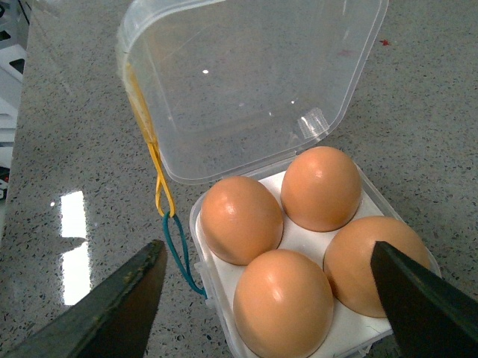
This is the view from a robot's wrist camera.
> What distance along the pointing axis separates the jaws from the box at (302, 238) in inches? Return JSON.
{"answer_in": 1.6}
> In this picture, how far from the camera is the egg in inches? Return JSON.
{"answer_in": 4.3}
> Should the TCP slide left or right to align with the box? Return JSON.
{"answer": "right"}
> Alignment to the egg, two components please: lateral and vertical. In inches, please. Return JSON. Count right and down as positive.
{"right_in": 0.3, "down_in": 0.9}
